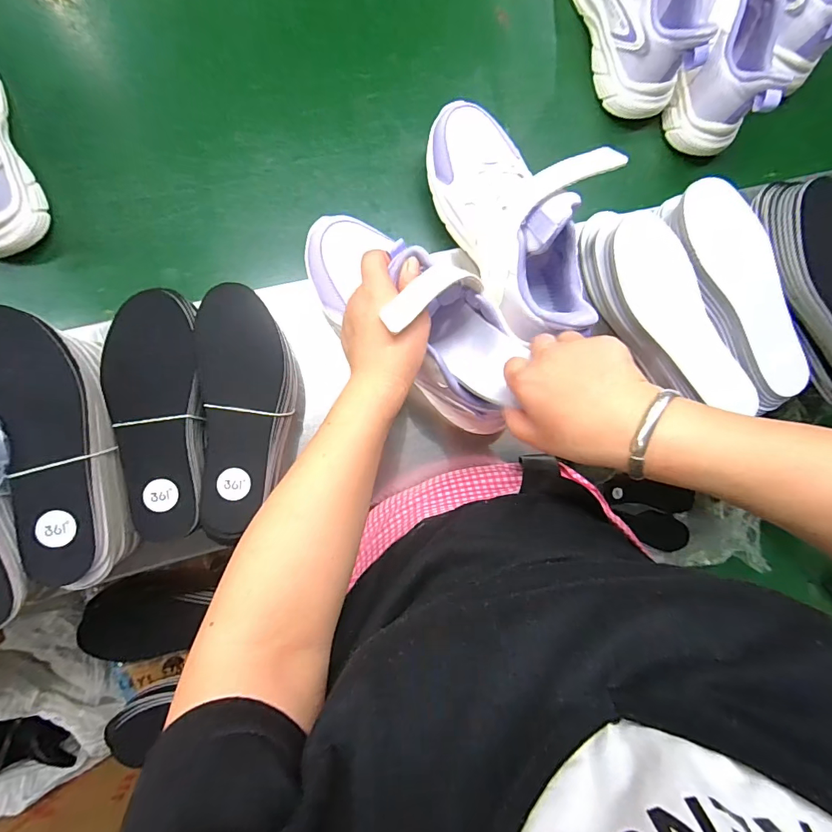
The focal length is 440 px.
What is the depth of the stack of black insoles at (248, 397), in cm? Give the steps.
Edge pixels: (230, 283), (236, 541)
Physical size parallel to the image plane ≈ 23.4 cm
Size in pixels = sqrt((236 - 230)^2 + (541 - 283)^2) = 258 px
Depth = focal length * physical size / size in pixels = 440 * 23.4 / 258 = 39.9 cm
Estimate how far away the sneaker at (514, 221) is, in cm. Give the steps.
Edge pixels: (448, 103), (590, 331)
Physical size parallel to the image plane ≈ 24.9 cm
Size in pixels = sqrt((590 - 448)^2 + (331 - 103)^2) = 269 px
Depth = focal length * physical size / size in pixels = 440 * 24.9 / 269 = 40.7 cm
